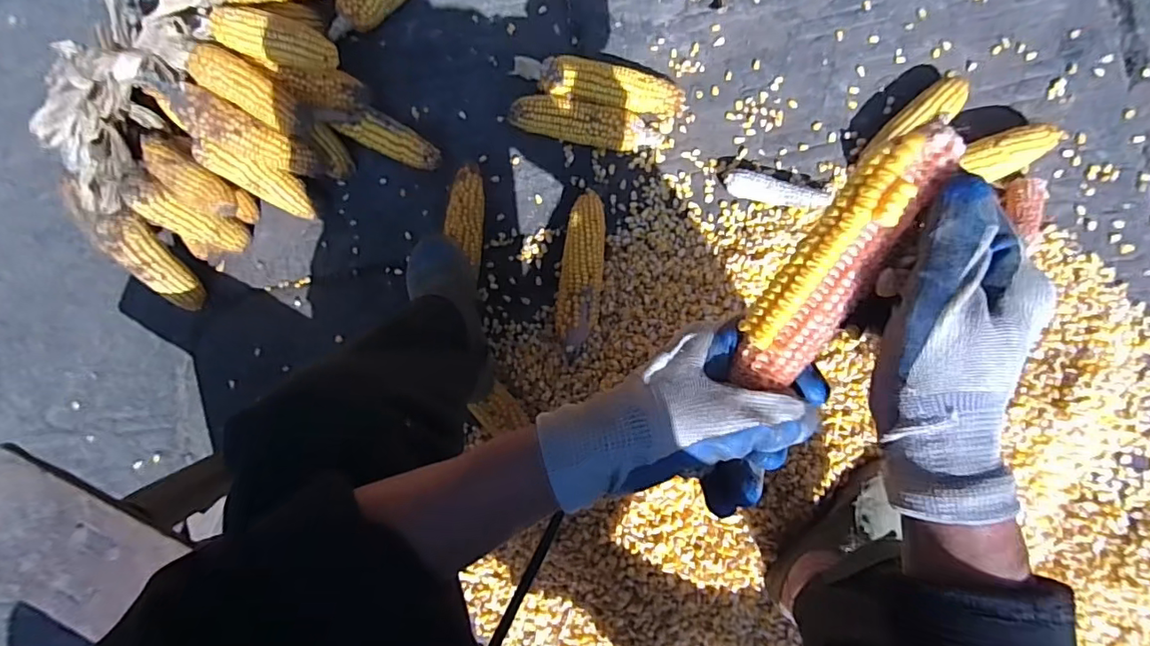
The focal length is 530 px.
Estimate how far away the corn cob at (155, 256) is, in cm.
76.3
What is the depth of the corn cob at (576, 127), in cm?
74.7
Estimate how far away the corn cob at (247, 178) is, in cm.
75.3
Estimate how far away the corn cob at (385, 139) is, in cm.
78.5
